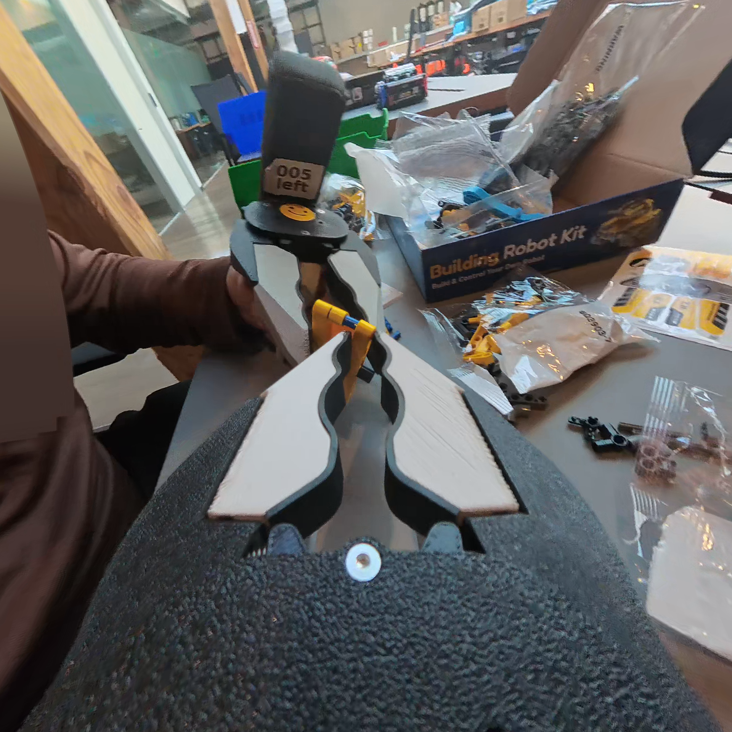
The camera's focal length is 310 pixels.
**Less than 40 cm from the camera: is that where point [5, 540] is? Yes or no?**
yes

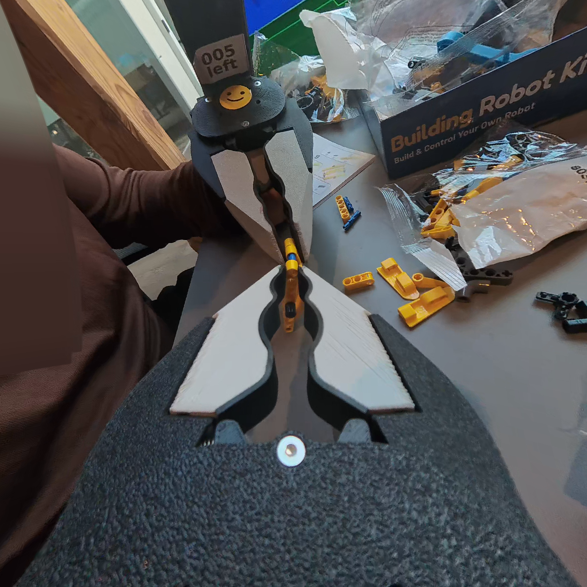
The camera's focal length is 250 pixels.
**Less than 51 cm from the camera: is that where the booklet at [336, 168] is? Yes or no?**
yes

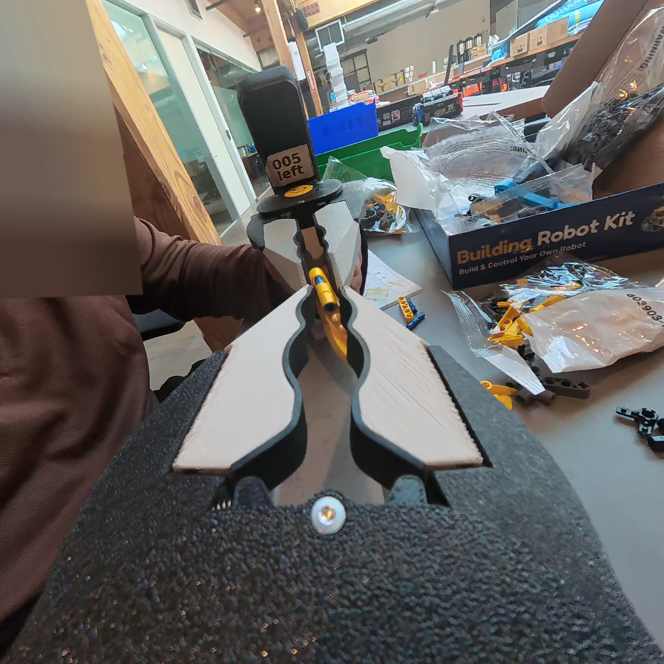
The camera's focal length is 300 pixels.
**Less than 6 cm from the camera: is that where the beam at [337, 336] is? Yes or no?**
no

